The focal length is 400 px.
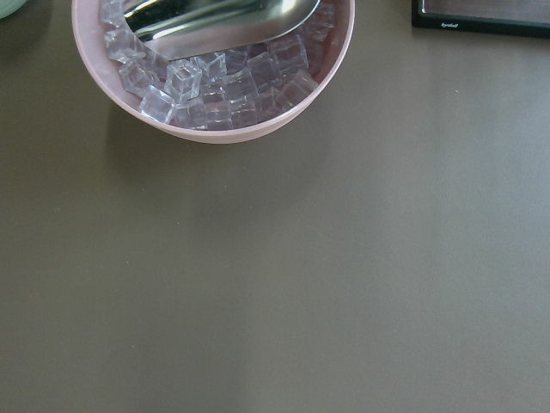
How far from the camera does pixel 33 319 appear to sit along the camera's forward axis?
1.072 ft

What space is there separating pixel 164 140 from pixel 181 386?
209 mm

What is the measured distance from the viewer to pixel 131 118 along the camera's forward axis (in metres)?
0.36

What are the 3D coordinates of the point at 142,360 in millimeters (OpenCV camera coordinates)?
(-109, 126, 324)

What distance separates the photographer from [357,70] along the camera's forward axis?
1.225 feet

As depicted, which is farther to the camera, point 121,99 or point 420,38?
point 420,38

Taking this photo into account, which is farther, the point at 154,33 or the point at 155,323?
the point at 155,323

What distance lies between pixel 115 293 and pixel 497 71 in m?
0.40

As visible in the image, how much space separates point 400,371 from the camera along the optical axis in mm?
327

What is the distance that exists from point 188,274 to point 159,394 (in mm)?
97

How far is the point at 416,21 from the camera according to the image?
379mm

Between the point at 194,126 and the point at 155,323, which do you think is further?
the point at 155,323

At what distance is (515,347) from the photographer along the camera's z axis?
0.33 meters

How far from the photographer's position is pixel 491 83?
37.5 cm

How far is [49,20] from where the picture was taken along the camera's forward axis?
374mm

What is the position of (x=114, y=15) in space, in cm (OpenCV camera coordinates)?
(-12.4, -14.6, 30.6)

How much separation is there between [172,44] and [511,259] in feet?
1.10

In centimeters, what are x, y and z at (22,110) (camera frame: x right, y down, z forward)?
(-22.9, -8.5, 35.8)

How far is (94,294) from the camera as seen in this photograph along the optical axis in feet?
1.09

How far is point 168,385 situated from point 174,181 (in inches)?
6.65

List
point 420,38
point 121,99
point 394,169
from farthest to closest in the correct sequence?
point 420,38
point 394,169
point 121,99

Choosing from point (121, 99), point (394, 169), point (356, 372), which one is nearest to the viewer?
point (121, 99)

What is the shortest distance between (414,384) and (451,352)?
4.1 cm
